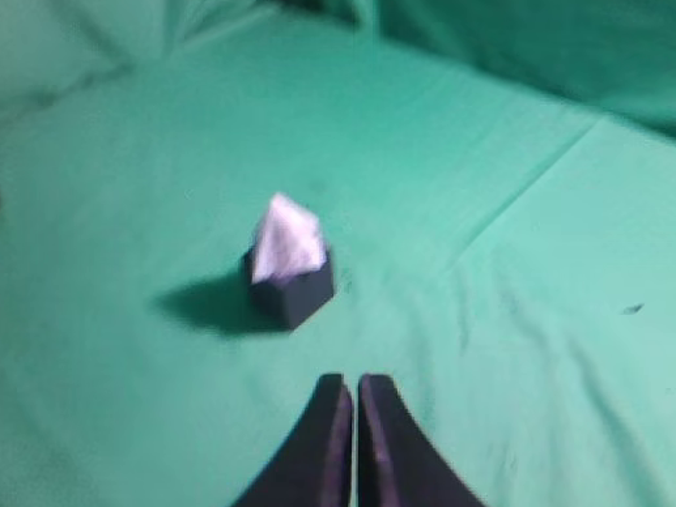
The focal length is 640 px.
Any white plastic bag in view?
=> no
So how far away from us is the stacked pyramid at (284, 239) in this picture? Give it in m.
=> 0.551 m
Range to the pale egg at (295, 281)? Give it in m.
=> no pale egg in this image
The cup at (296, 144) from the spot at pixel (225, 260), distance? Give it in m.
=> cup not found
